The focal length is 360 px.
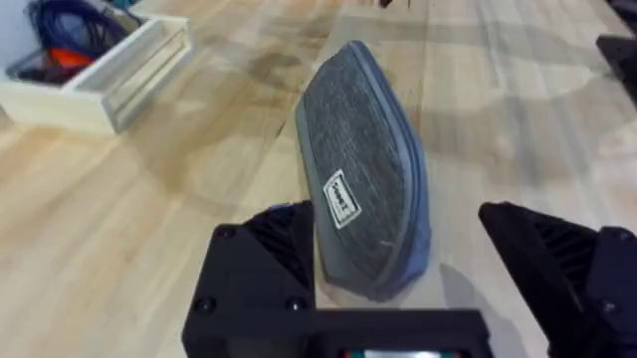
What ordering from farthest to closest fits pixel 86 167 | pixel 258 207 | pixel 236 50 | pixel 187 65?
pixel 236 50 → pixel 187 65 → pixel 86 167 → pixel 258 207

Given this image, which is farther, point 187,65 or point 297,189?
point 187,65

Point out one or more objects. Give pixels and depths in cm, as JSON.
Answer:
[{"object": "small white sewn label", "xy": [341, 199], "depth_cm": 23.9}]

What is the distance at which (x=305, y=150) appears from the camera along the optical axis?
303 millimetres

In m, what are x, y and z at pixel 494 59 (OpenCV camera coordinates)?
(0.238, -0.165, 0.483)

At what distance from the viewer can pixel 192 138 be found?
34.6 cm

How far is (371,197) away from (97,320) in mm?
183

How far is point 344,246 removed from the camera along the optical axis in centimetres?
22.9

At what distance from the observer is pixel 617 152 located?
35.8 cm

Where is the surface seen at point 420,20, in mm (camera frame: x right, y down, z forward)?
(164, -254, 566)

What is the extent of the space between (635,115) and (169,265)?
1.643 ft

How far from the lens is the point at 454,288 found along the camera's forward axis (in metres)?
0.248

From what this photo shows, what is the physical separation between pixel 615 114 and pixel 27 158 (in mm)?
597

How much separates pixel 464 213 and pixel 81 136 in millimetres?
352

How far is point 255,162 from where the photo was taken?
0.326 m

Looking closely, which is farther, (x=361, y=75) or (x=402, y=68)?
(x=402, y=68)

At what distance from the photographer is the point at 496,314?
236 millimetres

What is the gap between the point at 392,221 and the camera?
0.201 m
